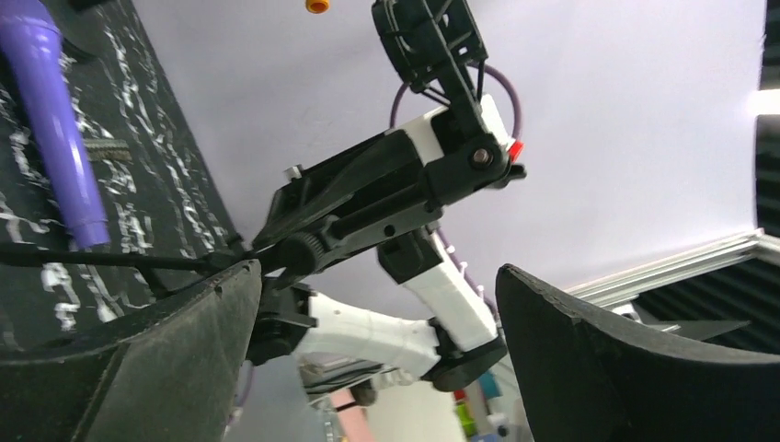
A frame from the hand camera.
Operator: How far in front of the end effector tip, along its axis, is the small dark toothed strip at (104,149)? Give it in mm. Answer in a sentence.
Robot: Only counting the approach direction, the small dark toothed strip at (104,149) is forward of the fingertip plane by 262 millimetres.
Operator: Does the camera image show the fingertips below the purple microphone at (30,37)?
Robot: Yes.
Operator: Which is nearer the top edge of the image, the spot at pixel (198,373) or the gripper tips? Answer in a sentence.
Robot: The gripper tips are closer to the top edge than the spot at pixel (198,373).
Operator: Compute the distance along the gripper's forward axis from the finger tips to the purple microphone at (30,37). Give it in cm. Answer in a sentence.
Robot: In the gripper's forward direction, the gap from the tips to the purple microphone at (30,37) measures 26.6 centimetres.
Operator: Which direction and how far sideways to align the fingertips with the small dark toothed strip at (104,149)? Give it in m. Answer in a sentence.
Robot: Taken left-right from the claw, the small dark toothed strip at (104,149) is located 0.308 metres to the left.
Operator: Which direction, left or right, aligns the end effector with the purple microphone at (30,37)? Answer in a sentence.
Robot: To line up with the purple microphone at (30,37), the gripper must shift left.
